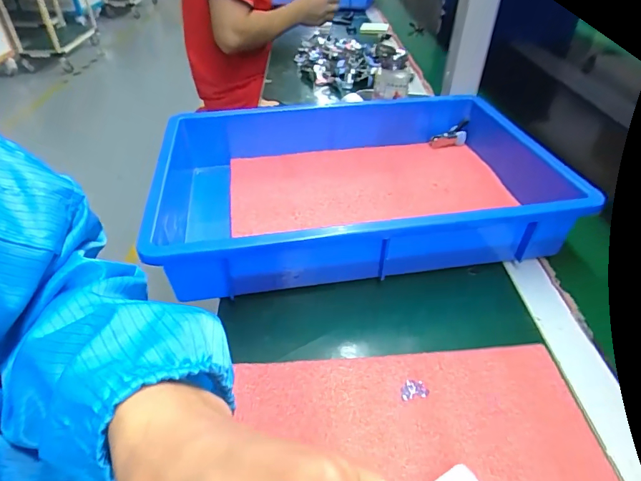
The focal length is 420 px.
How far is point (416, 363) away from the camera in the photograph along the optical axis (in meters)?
0.351

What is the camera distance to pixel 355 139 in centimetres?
62.2

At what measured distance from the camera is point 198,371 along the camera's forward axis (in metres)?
0.194

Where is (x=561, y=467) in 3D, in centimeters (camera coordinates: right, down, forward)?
(16.4, 15.4, 28.8)

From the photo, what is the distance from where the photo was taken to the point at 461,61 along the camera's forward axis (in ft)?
1.942

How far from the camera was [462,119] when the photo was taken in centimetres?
61.3

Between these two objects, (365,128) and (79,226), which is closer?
(79,226)

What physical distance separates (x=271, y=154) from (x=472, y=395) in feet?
1.409

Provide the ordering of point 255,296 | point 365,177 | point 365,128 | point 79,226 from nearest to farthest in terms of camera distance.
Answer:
point 79,226
point 255,296
point 365,177
point 365,128

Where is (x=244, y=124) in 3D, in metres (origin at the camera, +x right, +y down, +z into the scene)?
(-0.104, -0.159, 0.580)

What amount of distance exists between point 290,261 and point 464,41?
40.1 cm

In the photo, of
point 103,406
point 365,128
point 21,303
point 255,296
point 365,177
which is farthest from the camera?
point 365,128

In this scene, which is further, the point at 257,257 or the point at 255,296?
the point at 255,296

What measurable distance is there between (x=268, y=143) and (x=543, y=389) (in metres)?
0.448

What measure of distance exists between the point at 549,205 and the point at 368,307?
196mm

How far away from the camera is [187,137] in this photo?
22.88 inches

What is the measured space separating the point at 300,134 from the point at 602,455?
485 mm

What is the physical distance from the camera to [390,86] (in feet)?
2.060

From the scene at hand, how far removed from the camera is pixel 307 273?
1.347 feet

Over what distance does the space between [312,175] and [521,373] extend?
34.5 cm

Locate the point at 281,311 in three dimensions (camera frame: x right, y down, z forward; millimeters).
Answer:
(-40, 72, 430)

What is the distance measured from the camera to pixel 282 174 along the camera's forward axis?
569mm

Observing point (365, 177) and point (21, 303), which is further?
point (365, 177)
